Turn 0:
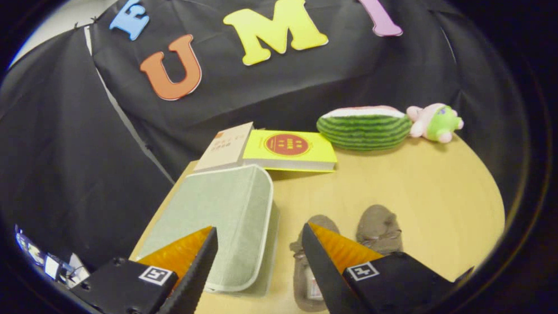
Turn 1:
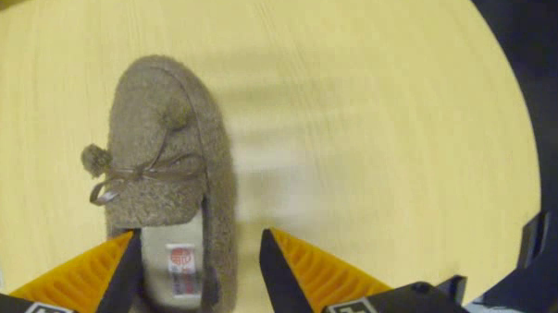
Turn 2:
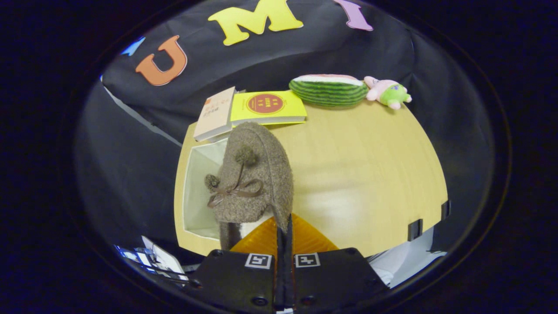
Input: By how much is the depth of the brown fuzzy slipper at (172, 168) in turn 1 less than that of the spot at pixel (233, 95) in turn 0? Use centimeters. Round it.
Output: 52 cm.
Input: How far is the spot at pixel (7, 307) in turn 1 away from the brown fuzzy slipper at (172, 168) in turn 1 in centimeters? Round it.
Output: 12 cm.
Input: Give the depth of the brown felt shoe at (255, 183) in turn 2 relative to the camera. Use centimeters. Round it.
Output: 12 cm.
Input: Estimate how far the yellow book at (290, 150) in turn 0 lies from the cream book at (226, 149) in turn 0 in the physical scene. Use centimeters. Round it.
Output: 21 cm.
